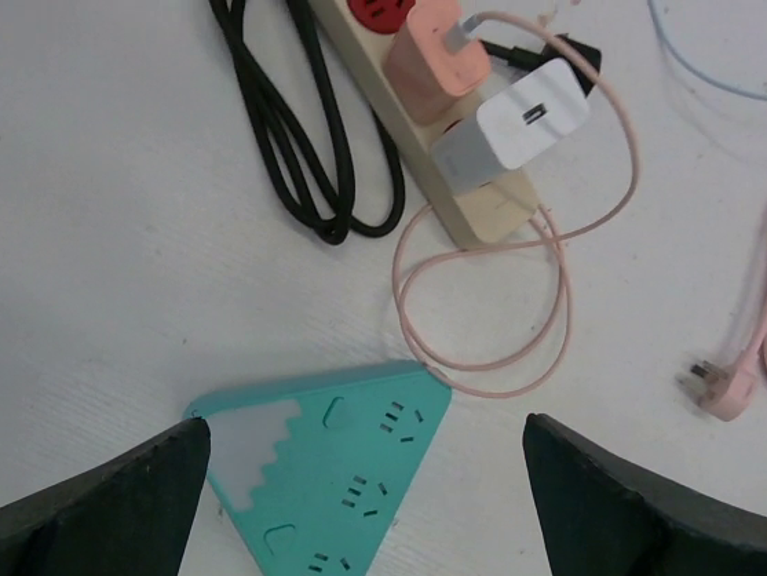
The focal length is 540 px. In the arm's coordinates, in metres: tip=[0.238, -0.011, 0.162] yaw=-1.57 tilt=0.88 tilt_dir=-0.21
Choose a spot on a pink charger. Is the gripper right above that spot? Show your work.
Pink charger: pixel (437, 62)
Spot straight below the gripper: (318, 389)
Gap right in the picture: about 0.046 m
Gap up in the picture: about 0.145 m
Picture right, in the arm's axes = (cos(yaw), sin(yaw)) = (cos(-1.57), sin(-1.57)) = (0.001, -1.000)
Picture up, in the arm's axes = (-sin(yaw), cos(yaw)) = (1.000, 0.001)
Move = gap right * picture right + gap up * picture up = 0.046 * (0.001, -1.000) + 0.145 * (1.000, 0.001) = (0.145, -0.046) m
Target = tip + move = (0.238, -0.011) + (0.145, -0.046) = (0.383, -0.057) m
Length of the move = sqrt(0.145^2 + (-0.046)^2) = 0.152 m
Lined up (within 0.02 m)? 0.152 >= 0.02, so no
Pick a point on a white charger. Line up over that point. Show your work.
White charger: pixel (526, 124)
Spot straight below the gripper: (318, 389)
Gap right in the picture: about 0.083 m
Gap up in the picture: about 0.118 m
Picture right, in the arm's axes = (cos(yaw), sin(yaw)) = (cos(-1.57), sin(-1.57)) = (0.001, -1.000)
Picture up, in the arm's axes = (-sin(yaw), cos(yaw)) = (1.000, 0.001)
Move = gap right * picture right + gap up * picture up = 0.083 * (0.001, -1.000) + 0.118 * (1.000, 0.001) = (0.118, -0.083) m
Target = tip + move = (0.238, -0.011) + (0.118, -0.083) = (0.356, -0.094) m
Length of the move = sqrt(0.118^2 + (-0.083)^2) = 0.144 m
Lined up to begin with (within 0.02 m)? 0.144 >= 0.02, so no
